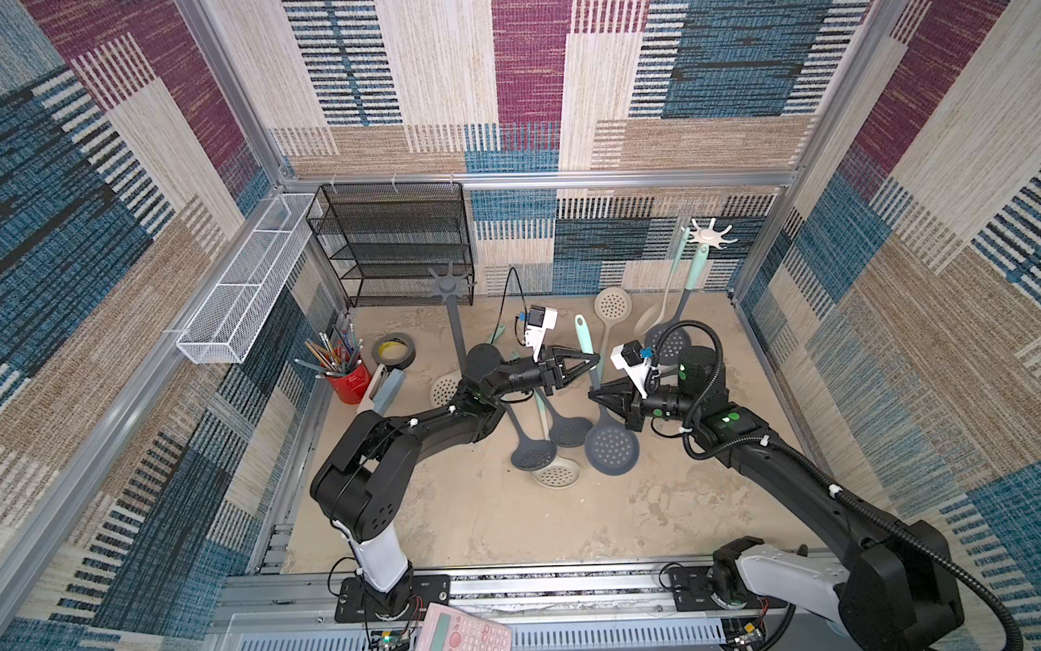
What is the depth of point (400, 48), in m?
0.754
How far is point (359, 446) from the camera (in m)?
0.498
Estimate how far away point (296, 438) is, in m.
1.004
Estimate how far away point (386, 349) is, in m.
1.107
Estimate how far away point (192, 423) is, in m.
0.702
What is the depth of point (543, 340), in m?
0.706
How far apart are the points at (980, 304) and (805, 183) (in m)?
0.476
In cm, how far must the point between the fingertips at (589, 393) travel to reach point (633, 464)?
15.8
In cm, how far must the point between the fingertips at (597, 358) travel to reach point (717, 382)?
19.6
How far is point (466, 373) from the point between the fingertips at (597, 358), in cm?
23.2
